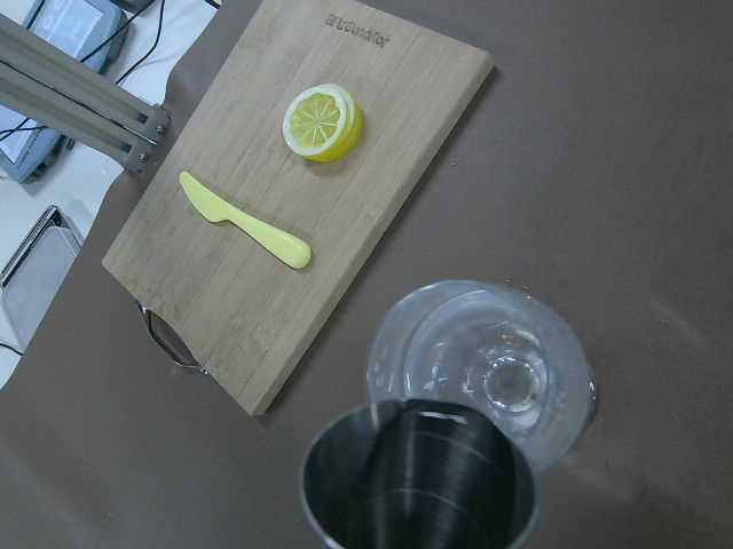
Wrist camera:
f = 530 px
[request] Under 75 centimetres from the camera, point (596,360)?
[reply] Yes
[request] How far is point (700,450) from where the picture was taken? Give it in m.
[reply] 0.301
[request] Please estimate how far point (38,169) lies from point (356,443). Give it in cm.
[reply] 80.6
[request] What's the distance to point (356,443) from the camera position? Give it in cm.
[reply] 18.8
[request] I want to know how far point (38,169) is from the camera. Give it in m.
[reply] 0.792
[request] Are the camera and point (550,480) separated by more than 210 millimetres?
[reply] Yes
